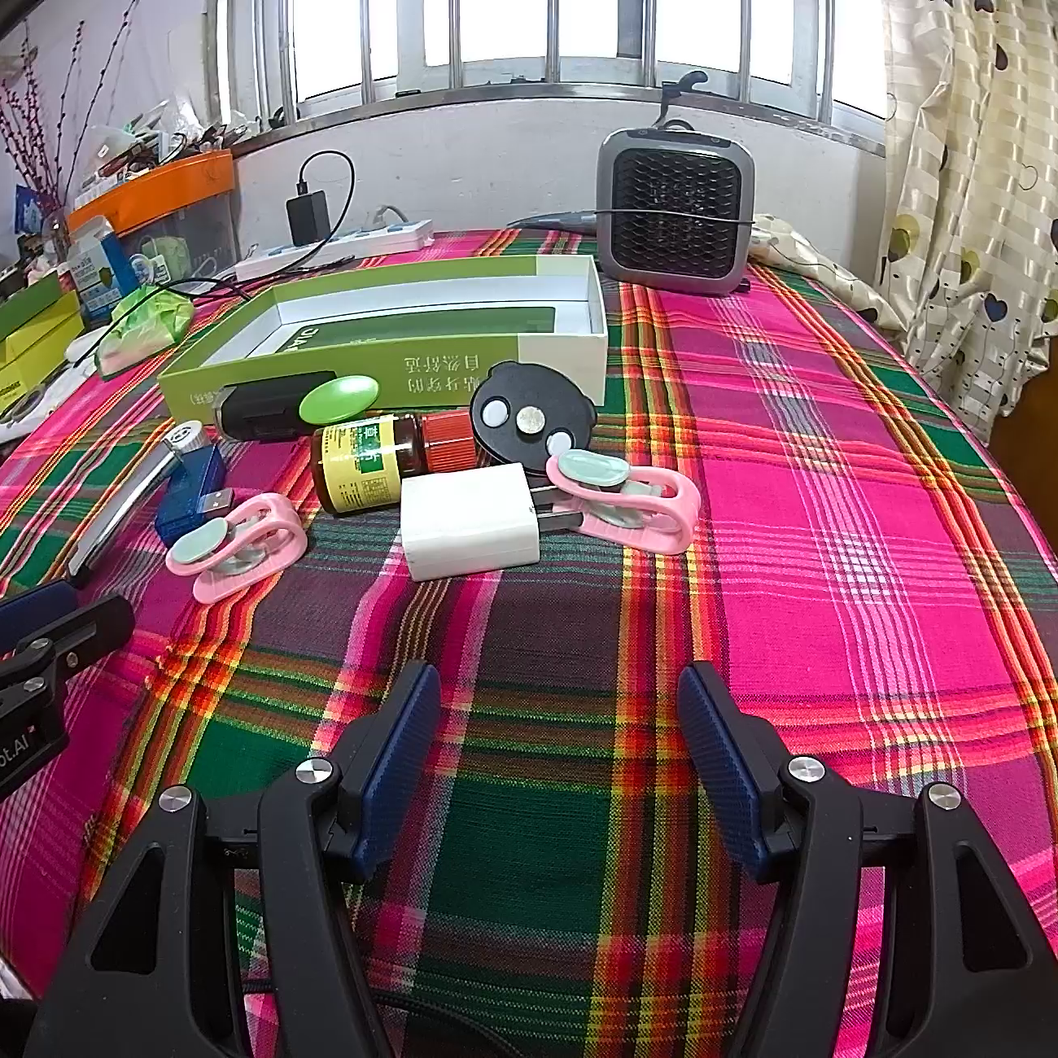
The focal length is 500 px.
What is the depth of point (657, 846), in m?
0.096
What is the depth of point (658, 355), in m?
0.259
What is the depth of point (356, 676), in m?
0.126
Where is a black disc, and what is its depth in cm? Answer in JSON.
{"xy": [542, 417], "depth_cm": 17.2}
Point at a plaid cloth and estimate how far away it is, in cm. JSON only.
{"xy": [876, 596], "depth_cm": 14.2}
